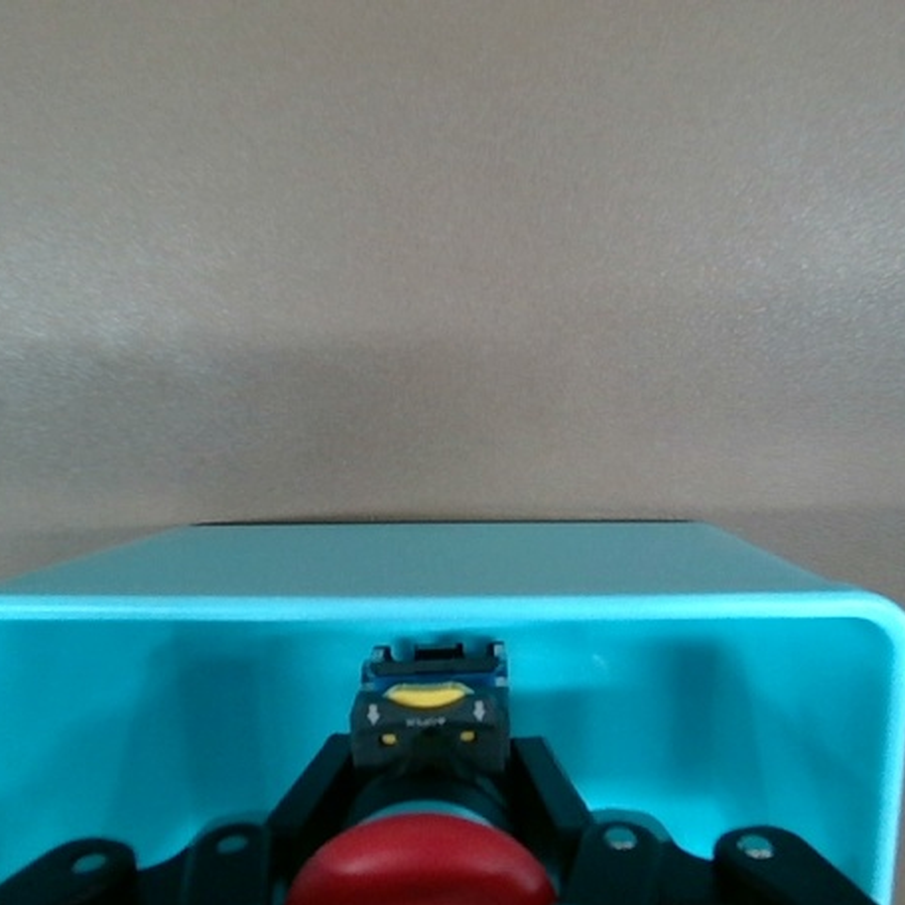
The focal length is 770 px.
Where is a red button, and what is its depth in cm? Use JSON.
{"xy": [417, 890], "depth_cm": 9.5}
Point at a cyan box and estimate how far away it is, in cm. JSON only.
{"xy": [48, 685], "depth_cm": 13.2}
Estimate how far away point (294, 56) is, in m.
0.154
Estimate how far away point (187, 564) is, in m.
0.129
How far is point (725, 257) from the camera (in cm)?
15.9
